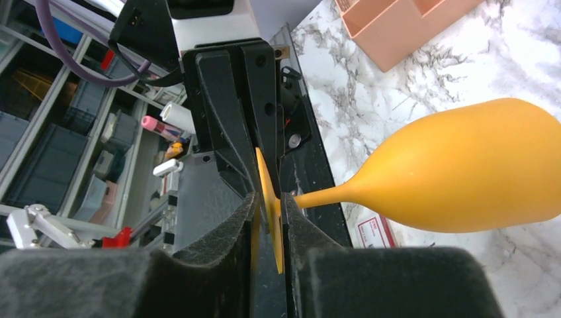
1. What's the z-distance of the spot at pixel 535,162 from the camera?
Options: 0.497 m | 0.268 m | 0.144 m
0.144 m
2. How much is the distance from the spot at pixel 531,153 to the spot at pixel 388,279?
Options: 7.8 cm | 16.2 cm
16.2 cm
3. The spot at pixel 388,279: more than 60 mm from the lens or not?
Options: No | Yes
No
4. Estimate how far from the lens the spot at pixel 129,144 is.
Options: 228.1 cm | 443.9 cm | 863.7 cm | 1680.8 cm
228.1 cm
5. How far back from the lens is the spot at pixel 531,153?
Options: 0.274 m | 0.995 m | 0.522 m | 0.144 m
0.144 m
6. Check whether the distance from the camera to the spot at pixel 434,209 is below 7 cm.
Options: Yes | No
No
